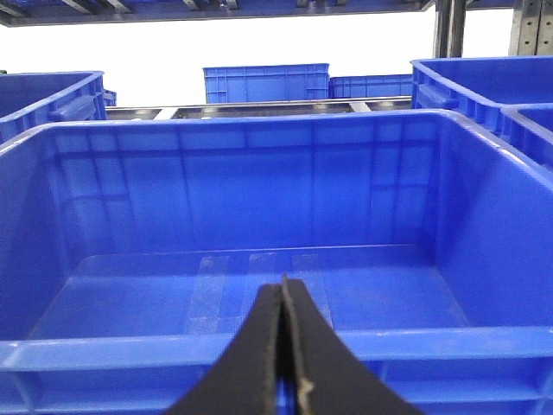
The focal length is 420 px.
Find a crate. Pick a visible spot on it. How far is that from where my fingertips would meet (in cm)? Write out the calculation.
Where the fingertips would meet: pixel (282, 313), depth ≈ 11.7 cm
Crate: pixel (282, 82), depth ≈ 117.1 cm
Ahead = object depth − fingertip depth = 117.1 − 11.7 = 105.4 cm
Right of the fingertips ≈ 0.8 cm
Down from the fingertips ≈ -35.2 cm
Distance = √(ahead² + right² + down²) = √(105.4² + 0.8² + (-35.2)²) = 111.1 cm
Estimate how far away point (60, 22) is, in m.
1.442
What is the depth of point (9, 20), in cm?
144.6
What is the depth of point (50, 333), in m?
0.376
